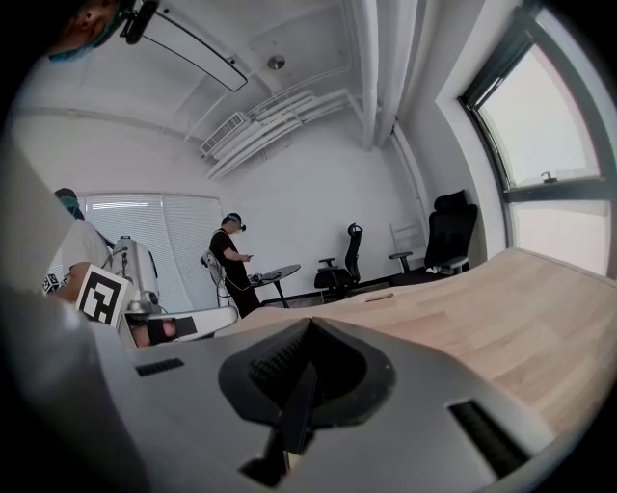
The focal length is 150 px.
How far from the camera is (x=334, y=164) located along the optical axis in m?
2.039

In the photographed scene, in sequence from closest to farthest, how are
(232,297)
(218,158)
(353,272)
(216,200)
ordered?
(232,297) → (353,272) → (218,158) → (216,200)

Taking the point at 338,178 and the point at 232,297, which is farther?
the point at 338,178

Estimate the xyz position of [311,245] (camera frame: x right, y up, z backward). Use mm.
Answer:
(14, 39, -2315)

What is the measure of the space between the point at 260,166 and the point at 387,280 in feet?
9.499

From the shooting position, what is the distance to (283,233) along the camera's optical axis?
241.7 cm

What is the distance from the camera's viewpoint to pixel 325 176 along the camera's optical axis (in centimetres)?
210.7

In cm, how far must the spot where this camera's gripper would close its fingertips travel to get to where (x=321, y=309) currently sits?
55.4

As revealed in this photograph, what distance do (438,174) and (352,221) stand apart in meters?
1.253

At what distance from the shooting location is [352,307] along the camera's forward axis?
0.539 meters

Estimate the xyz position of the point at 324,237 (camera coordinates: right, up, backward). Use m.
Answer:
(0.207, 0.157, -2.244)

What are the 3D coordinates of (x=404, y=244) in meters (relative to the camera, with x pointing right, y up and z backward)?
(1.322, 0.049, -1.866)

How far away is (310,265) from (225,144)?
240.4cm

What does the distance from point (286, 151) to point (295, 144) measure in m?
0.186

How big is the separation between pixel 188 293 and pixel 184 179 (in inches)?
73.02

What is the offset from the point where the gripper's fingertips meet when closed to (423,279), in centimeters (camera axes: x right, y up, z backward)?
(93.5, -21.3, -91.0)

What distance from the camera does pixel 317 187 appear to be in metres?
2.162

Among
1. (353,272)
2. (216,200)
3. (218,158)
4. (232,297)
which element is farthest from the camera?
(216,200)

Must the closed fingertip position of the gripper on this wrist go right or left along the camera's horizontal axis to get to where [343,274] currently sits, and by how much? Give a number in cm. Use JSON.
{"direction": "right", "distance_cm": 44.3}

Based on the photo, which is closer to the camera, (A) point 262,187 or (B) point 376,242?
(B) point 376,242

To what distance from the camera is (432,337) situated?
0.826ft

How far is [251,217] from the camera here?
2551 millimetres

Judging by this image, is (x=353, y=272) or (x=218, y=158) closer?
(x=353, y=272)

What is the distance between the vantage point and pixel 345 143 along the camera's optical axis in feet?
6.338

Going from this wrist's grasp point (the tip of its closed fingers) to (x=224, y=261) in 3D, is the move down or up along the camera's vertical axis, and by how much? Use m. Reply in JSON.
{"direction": "down", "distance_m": 0.096}

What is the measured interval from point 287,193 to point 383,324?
2.311 metres

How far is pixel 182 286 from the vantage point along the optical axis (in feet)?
5.204
